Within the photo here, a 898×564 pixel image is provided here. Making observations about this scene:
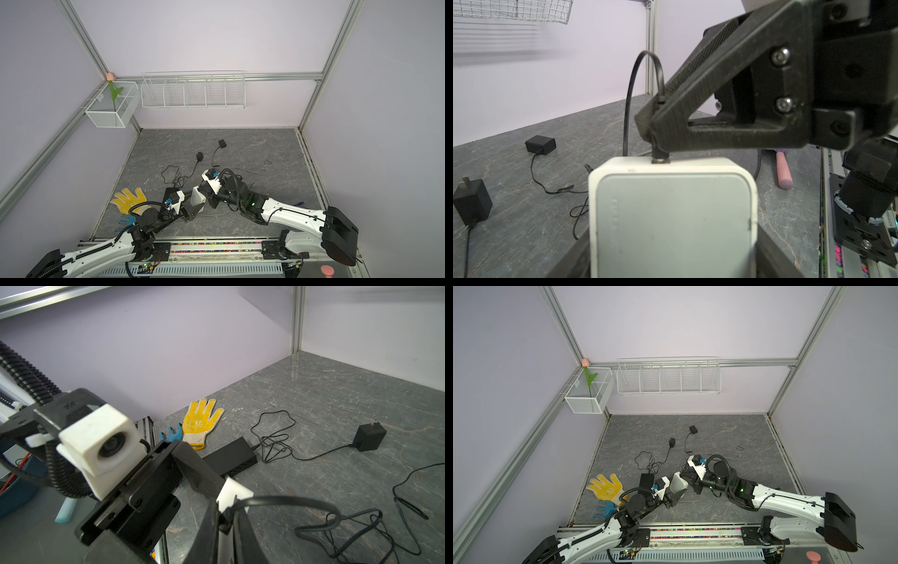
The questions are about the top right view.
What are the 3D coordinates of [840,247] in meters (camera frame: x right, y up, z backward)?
(0.252, -0.154, -0.308)

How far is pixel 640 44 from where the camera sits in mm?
827

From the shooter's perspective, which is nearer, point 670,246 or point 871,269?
point 670,246

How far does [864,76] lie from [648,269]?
0.114 m

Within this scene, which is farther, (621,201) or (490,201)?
(490,201)

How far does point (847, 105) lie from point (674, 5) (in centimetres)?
83.6

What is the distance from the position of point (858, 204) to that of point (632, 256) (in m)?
0.424

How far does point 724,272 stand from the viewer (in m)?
0.078

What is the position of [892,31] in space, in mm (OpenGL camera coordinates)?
(79, 37, -69)

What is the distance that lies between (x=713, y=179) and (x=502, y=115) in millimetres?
642

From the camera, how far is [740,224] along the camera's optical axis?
0.078 metres

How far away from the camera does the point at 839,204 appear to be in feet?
1.190

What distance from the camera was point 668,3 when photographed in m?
0.760

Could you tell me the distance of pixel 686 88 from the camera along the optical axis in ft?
0.258

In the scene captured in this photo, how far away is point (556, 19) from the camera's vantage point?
0.427 metres

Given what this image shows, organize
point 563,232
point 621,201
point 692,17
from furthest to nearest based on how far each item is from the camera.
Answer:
point 692,17, point 563,232, point 621,201

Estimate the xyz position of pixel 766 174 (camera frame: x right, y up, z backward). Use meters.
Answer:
(0.205, -0.073, -0.440)

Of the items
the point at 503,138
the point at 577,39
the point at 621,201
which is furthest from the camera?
the point at 577,39

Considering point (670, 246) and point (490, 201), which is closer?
point (670, 246)

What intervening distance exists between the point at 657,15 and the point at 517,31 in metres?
0.532

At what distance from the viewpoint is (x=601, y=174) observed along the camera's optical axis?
0.245 feet

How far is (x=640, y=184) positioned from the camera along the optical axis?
0.247 feet

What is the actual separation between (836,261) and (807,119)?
309 mm
